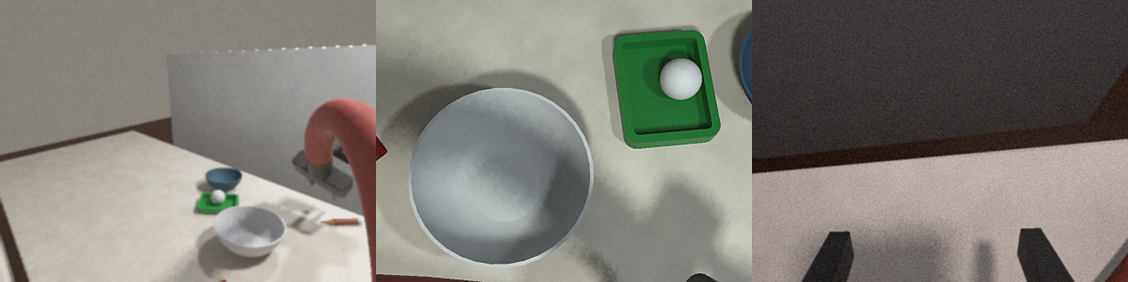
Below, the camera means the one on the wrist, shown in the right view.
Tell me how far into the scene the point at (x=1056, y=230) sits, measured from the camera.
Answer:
It's roughly 0.145m from the lens.
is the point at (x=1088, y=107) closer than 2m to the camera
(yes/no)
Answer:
yes
